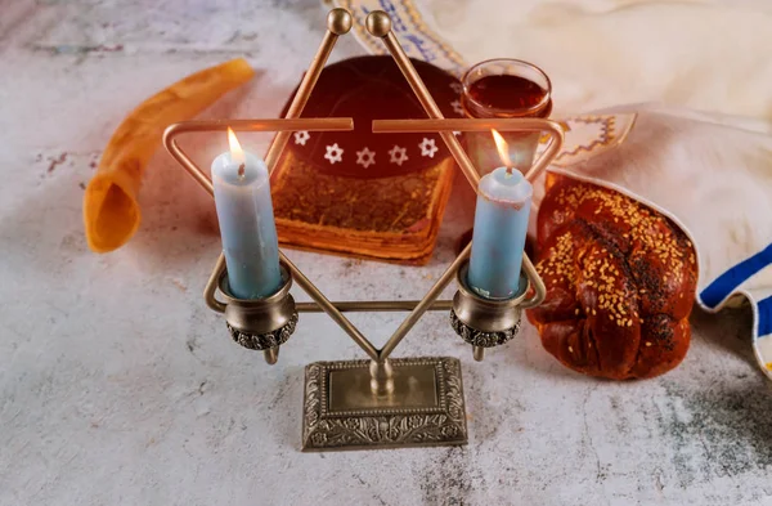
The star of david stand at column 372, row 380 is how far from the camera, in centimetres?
73.9
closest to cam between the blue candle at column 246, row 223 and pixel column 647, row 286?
blue candle at column 246, row 223
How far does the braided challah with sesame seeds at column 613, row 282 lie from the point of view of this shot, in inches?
29.5
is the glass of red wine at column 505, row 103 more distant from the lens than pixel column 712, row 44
no
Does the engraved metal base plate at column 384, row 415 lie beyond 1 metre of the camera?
no
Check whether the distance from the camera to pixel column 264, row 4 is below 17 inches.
no
